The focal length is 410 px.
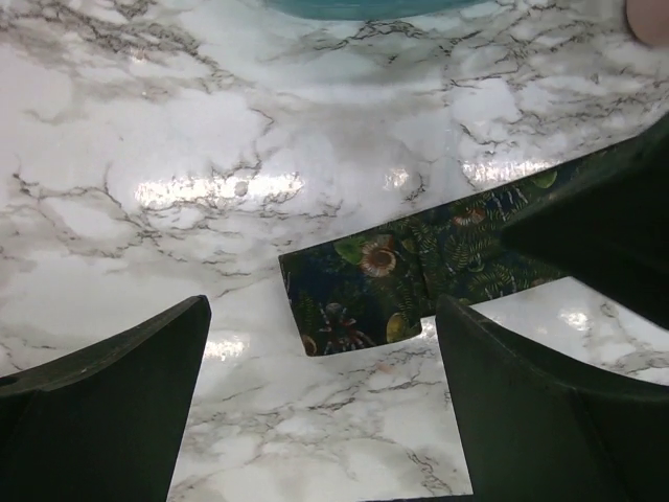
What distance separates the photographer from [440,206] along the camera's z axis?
0.839 feet

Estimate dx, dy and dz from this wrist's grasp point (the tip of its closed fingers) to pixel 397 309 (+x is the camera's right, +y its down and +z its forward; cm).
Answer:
(3.6, 0.7, 5.2)

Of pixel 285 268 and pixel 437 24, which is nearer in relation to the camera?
pixel 285 268

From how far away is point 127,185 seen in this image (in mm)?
249

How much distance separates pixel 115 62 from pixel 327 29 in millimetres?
130

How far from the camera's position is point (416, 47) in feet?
0.832

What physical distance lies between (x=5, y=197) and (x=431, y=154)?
263mm

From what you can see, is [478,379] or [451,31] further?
[451,31]

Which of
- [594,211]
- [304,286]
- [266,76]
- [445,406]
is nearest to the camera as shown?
[594,211]

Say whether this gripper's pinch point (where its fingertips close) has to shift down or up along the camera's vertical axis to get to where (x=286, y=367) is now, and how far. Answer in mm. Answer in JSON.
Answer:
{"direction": "down", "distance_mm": 53}

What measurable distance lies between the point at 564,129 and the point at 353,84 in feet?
0.457

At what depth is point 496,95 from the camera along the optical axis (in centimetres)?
25.8

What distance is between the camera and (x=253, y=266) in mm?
257

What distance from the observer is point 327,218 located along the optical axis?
0.845 ft

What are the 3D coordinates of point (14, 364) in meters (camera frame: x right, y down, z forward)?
(-0.202, 0.068, 0.253)

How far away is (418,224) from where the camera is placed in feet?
0.822

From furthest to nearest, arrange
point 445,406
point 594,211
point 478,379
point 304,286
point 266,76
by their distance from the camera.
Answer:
point 445,406
point 266,76
point 304,286
point 594,211
point 478,379

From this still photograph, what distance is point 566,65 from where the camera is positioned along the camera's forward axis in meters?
0.259

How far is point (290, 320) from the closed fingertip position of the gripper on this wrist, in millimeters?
116

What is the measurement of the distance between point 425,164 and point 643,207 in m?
0.139

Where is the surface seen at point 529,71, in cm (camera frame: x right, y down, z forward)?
(12.3, -11.7, 25.8)

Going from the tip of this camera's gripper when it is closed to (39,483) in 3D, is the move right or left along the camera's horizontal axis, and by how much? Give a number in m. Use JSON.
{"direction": "left", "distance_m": 0.044}

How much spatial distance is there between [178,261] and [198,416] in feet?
0.329

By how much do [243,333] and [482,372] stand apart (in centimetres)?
18.5

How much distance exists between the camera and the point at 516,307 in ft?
0.880

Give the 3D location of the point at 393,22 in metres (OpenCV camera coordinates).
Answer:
(0.035, -0.145, 0.252)
